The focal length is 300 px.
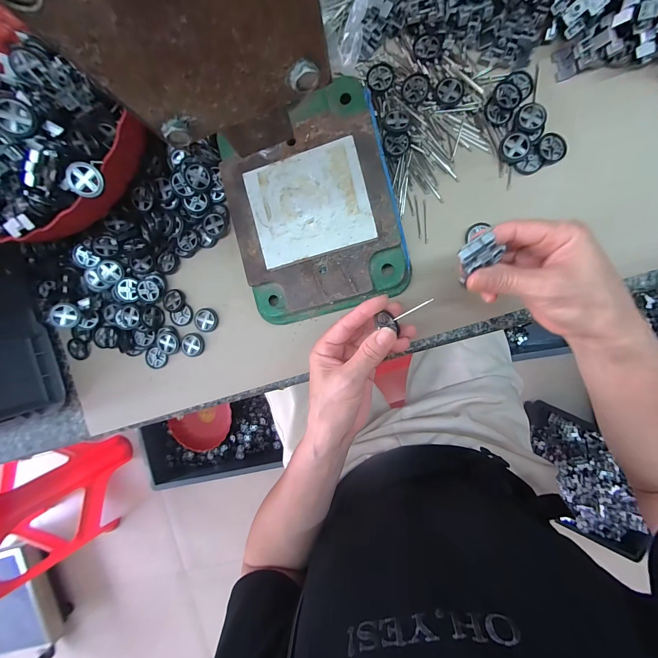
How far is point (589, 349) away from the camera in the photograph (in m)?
0.23

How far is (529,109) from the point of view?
279 mm

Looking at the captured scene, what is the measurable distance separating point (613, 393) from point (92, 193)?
475mm

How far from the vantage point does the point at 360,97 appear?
286mm

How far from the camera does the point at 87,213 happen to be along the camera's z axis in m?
0.28

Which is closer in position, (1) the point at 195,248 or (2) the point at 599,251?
(2) the point at 599,251

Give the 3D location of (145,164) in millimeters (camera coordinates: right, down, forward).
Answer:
(-191, -172, 308)

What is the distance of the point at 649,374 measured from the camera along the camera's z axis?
8.51 inches

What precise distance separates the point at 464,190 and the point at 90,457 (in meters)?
1.37

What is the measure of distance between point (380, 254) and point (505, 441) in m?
0.32

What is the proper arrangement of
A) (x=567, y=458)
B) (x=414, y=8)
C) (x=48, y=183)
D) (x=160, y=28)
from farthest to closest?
(x=567, y=458) > (x=414, y=8) > (x=48, y=183) > (x=160, y=28)

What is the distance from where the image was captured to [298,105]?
0.28 m

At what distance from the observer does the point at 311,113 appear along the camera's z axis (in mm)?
281

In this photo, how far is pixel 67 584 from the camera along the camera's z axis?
1159 mm

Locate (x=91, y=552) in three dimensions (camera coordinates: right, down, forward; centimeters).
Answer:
(-96.9, 90.9, 120.4)

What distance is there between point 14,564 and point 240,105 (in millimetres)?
1836

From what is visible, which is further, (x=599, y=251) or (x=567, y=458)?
(x=567, y=458)

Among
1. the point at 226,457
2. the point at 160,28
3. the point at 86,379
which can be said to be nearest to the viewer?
the point at 160,28

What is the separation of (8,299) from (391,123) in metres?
0.47

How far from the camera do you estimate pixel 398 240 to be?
27.1cm

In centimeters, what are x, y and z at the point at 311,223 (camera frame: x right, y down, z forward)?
(-1.6, -9.6, 27.0)

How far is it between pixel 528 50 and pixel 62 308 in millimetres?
530
